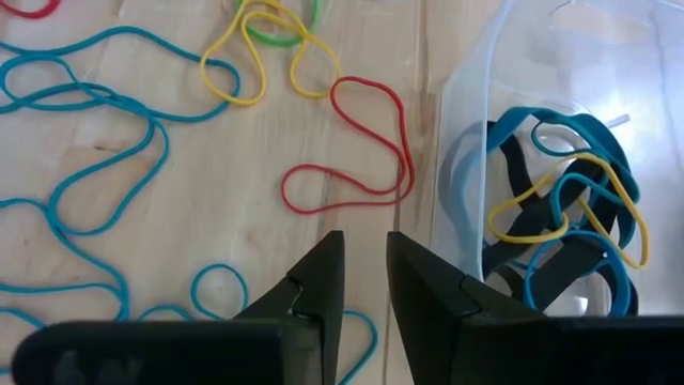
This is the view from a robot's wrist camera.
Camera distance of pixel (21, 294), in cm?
It's roughly 16 centimeters from the lens.
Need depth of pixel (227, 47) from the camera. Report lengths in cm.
Somewhere near 21 centimeters.
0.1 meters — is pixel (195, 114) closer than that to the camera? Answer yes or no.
no
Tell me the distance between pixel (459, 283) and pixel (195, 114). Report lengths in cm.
Somewhere around 17 centimeters.
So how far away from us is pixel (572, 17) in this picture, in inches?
11 inches or so.
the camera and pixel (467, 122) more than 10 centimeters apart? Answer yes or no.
yes
